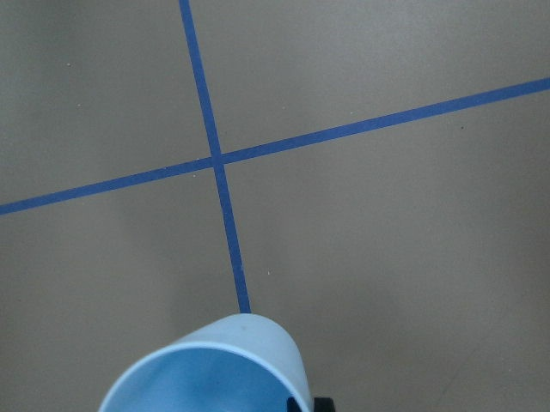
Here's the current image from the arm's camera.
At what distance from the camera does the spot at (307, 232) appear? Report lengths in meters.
0.355 m

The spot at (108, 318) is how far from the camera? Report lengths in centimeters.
37.8 cm

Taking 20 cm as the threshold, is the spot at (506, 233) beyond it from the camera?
yes

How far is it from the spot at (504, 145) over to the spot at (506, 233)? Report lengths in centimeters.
7.4 cm

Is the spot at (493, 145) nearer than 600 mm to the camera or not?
yes

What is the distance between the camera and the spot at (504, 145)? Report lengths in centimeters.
33.3 cm

